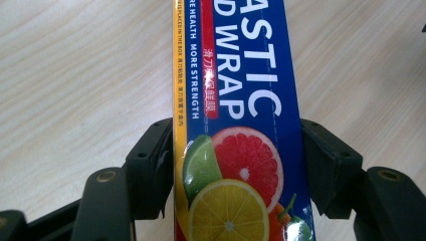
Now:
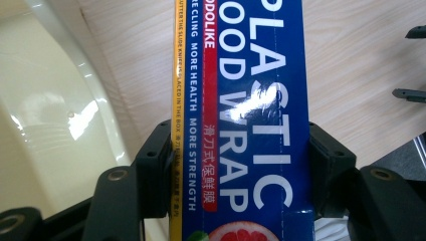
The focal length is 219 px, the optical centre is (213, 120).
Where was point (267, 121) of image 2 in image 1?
moved
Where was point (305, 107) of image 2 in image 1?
moved
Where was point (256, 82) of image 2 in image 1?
moved
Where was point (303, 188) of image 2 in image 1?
moved
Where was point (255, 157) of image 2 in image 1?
moved
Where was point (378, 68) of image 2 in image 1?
[376, 128]
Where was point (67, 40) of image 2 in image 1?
out of view
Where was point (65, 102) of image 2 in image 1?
out of view
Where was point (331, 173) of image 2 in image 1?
on the gripper
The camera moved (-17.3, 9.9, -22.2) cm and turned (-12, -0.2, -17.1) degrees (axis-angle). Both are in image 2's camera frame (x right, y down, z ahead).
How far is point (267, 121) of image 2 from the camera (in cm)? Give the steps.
Match in image 1: it moved, so can't triangulate
Depth by eye ≈ 8.7 cm
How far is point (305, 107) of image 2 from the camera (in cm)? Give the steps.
Match in image 1: it moved, so can't triangulate
Depth by eye ≈ 8.9 cm
